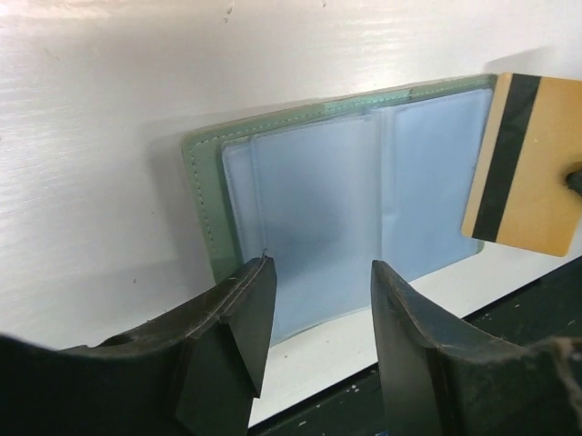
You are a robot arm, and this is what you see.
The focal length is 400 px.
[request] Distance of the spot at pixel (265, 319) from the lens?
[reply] Roughly 137 mm.
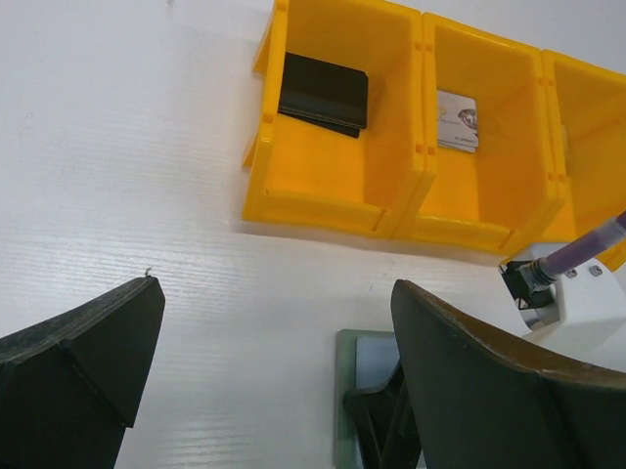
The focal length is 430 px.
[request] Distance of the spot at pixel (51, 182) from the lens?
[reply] Roughly 293 mm.
